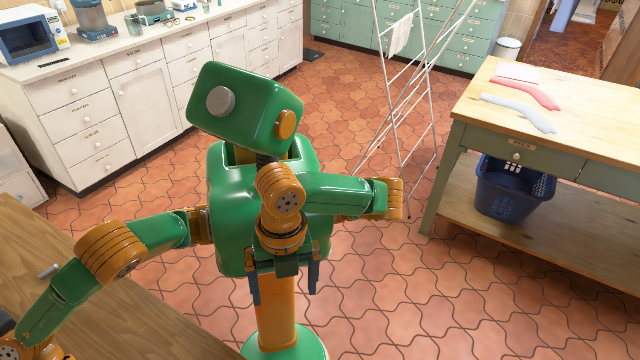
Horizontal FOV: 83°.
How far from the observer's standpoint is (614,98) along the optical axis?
180.7 cm

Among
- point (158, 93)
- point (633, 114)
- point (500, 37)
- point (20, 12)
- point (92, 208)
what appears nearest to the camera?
point (633, 114)

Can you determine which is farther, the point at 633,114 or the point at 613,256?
the point at 613,256

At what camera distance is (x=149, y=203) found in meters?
2.31

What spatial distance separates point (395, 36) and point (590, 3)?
674.8 centimetres

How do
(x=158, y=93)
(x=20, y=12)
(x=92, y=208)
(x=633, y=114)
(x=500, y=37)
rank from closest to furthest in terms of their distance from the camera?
1. (x=633, y=114)
2. (x=20, y=12)
3. (x=92, y=208)
4. (x=158, y=93)
5. (x=500, y=37)

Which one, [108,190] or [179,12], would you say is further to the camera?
[179,12]

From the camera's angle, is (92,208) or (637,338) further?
(92,208)

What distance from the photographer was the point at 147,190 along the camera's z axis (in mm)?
2404

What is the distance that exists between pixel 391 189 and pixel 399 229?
1723 mm

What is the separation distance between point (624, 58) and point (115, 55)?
4006mm

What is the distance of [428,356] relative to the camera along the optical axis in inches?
64.49

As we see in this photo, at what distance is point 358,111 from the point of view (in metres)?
3.30

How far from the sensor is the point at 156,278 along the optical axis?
1.90 m

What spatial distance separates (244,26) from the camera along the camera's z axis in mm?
2940

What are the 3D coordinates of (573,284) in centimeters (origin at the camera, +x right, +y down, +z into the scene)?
(136.8, 56.4, 195.8)

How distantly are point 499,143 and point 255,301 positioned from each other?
1.44 metres

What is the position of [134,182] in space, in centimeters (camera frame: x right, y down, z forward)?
(-125.8, 1.7, 246.1)

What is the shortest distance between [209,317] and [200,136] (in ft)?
5.24

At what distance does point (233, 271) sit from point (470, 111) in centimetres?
133.8

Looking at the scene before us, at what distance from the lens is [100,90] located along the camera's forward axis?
2104mm

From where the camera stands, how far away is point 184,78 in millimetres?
2599

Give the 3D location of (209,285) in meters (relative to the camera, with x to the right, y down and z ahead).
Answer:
(-0.571, 0.545, 1.875)
